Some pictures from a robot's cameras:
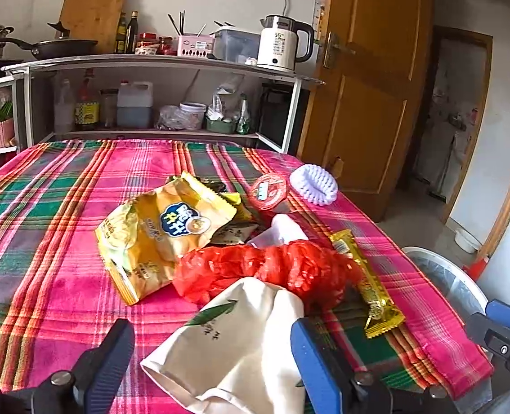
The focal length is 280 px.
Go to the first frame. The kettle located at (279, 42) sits 35.9 in from the camera.
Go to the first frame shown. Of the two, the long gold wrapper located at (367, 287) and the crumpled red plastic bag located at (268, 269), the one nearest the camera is the crumpled red plastic bag.
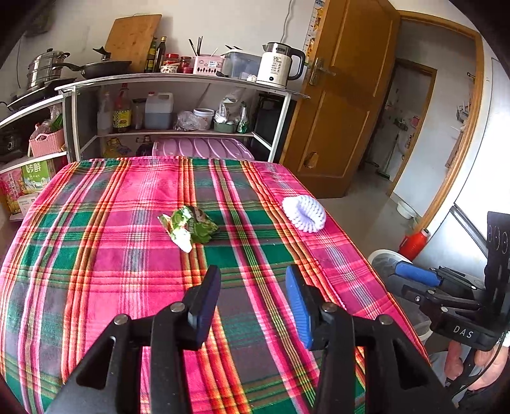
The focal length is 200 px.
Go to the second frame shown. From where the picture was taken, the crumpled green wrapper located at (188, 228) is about 8.7 in away.
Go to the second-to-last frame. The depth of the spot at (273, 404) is 4.4 in.
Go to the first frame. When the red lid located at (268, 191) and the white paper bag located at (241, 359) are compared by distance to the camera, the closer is the white paper bag.
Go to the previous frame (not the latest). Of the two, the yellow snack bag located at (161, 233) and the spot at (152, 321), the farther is the yellow snack bag located at (161, 233).
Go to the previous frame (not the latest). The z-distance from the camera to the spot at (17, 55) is 28.8 in.
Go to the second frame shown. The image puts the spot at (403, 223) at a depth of 66.0 in.
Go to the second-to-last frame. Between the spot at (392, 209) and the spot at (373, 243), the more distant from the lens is the spot at (392, 209).
